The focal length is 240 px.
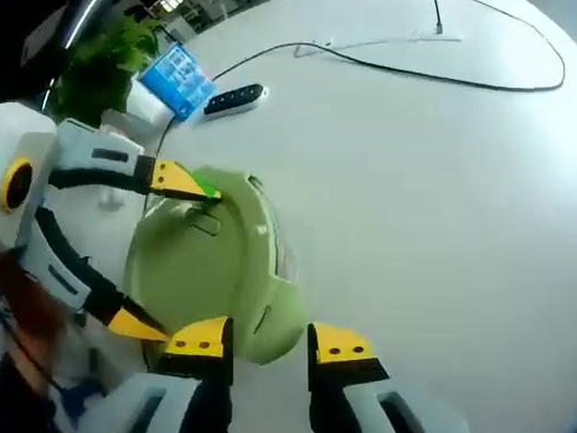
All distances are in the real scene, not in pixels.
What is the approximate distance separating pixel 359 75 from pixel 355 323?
0.963 ft

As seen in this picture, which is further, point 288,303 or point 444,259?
point 444,259

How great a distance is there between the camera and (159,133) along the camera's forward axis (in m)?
0.452

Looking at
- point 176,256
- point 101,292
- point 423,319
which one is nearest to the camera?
point 101,292

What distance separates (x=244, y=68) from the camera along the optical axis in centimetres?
40.9

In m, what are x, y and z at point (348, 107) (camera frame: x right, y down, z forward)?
(0.072, -0.128, 0.255)

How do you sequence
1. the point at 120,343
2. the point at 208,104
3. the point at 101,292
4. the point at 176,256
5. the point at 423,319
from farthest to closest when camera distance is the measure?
the point at 208,104 → the point at 120,343 → the point at 176,256 → the point at 423,319 → the point at 101,292

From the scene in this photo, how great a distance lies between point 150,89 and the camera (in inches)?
13.07

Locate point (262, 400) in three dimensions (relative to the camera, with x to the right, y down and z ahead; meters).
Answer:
(-0.020, 0.166, 0.166)

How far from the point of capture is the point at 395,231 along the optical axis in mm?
183

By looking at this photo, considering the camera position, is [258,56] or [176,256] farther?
[258,56]

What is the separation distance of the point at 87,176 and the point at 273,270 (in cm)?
13.5

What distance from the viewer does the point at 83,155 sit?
0.106 metres

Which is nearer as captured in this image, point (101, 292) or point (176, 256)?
point (101, 292)

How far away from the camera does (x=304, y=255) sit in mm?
208

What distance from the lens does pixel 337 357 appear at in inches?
2.95

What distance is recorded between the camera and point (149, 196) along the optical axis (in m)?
0.359

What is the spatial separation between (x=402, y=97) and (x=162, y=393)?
31.1cm

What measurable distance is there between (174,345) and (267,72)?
16.55 inches

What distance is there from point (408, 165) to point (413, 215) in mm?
50

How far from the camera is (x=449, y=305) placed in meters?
0.141

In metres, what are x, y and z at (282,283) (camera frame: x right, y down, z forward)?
(-0.003, 0.038, 0.130)

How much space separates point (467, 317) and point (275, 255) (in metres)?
0.154
